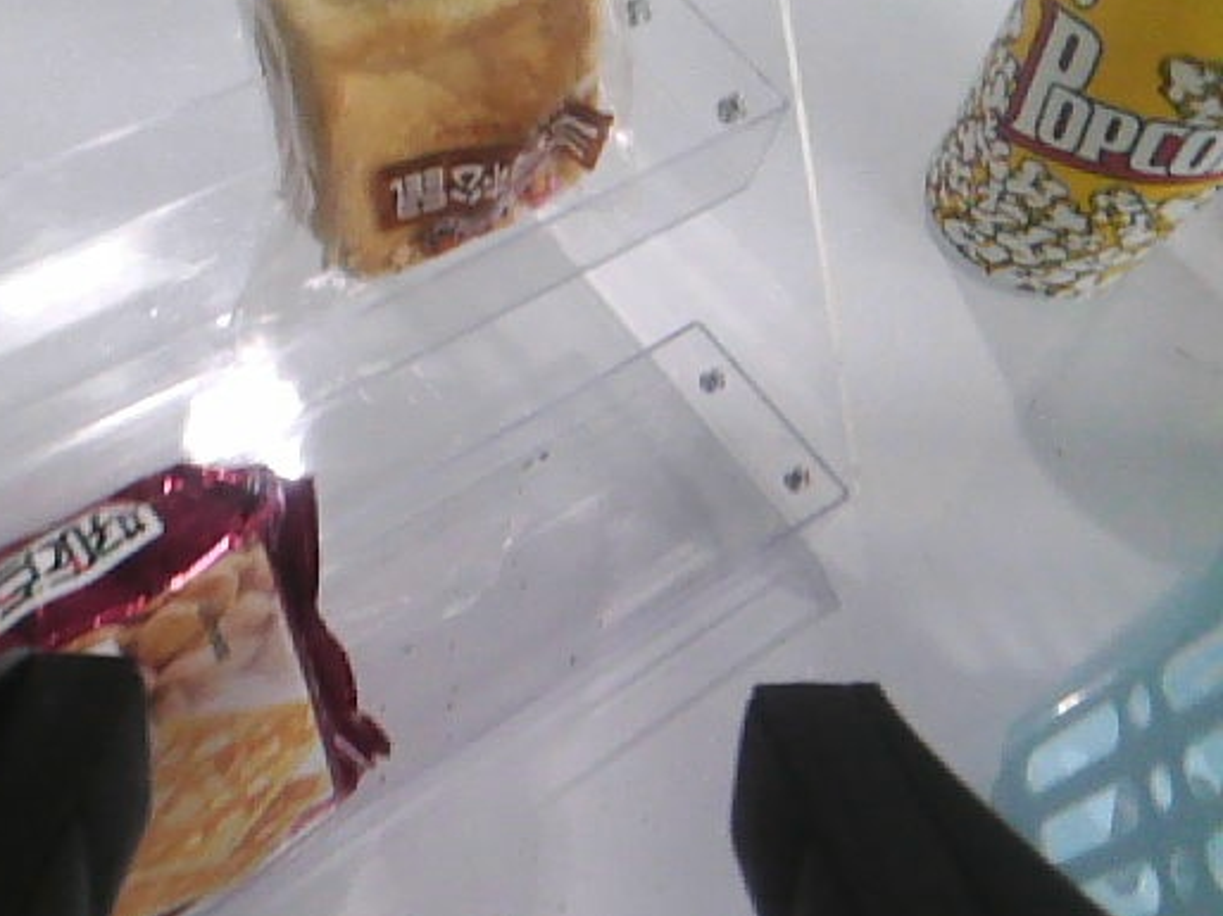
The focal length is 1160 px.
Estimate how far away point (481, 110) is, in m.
0.271
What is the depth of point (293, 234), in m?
0.302
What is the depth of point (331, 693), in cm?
29.7
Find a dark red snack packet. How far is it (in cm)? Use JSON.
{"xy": [215, 714], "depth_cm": 26.6}
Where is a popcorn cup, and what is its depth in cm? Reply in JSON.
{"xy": [1093, 129], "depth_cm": 39.2}
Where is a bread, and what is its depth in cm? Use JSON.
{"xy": [427, 105], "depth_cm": 26.4}
